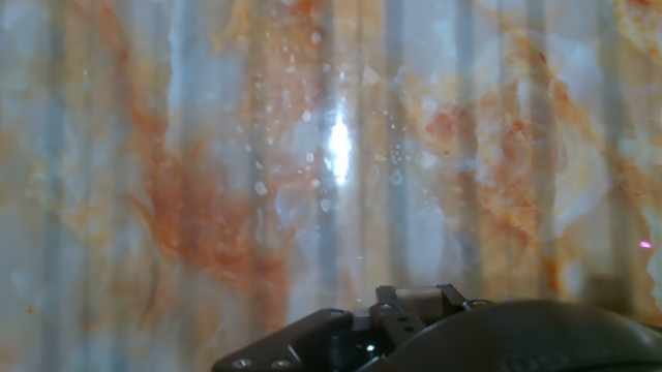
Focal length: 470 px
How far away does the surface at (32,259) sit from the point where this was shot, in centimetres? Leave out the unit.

31.0

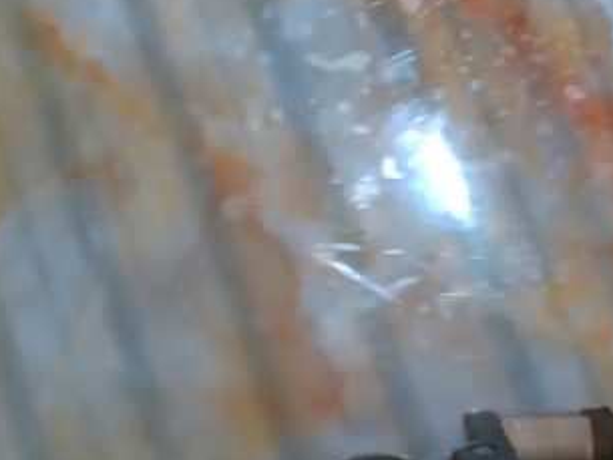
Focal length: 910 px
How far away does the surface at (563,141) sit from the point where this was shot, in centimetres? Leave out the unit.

33.6

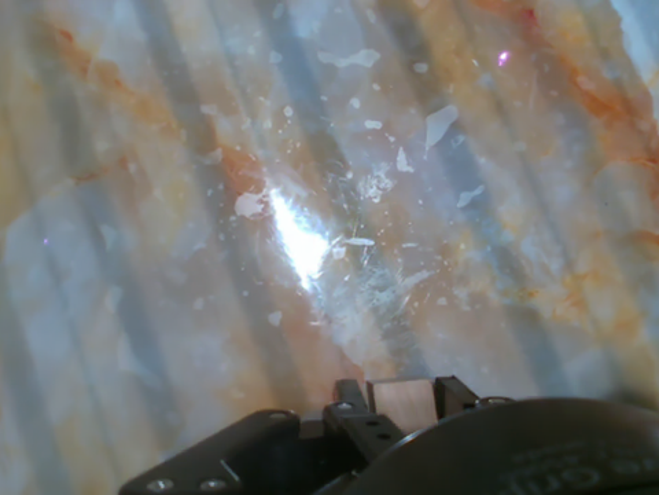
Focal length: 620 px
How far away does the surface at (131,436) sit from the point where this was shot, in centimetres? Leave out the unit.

22.2

